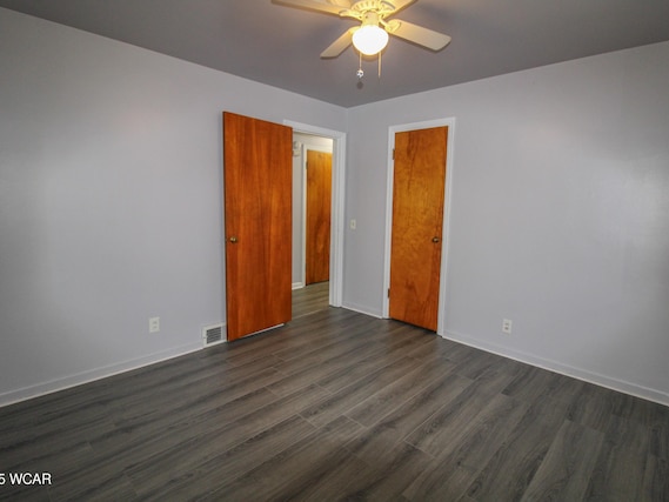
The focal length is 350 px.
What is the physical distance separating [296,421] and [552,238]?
2.45m

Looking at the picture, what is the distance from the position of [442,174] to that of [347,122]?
1503mm

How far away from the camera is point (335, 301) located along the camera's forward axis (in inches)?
182

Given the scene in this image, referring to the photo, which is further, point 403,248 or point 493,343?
point 403,248

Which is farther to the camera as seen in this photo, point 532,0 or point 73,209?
point 73,209

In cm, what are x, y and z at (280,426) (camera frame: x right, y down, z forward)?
(-33, 108, 216)

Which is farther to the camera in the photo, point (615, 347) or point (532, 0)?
point (615, 347)

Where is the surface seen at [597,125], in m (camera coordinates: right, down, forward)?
(1.98, -0.95, 2.61)

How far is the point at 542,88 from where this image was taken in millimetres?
2833

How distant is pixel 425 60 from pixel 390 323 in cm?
264

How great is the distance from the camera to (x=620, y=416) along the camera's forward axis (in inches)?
90.9

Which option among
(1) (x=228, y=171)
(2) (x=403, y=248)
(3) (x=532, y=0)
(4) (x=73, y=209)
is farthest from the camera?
(2) (x=403, y=248)

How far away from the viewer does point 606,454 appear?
77.5 inches

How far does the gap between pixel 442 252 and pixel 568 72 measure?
5.88ft

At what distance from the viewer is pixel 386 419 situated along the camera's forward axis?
7.38 ft

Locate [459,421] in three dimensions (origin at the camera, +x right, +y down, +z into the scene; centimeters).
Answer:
(80, 110, 224)

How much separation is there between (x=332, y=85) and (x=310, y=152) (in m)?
2.12

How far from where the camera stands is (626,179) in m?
2.52

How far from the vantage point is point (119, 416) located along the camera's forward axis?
222cm

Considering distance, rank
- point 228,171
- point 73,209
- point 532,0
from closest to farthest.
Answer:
point 532,0, point 73,209, point 228,171

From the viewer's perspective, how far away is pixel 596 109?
8.54 ft

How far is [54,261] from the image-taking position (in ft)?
7.96

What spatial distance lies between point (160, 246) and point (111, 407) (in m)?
1.23
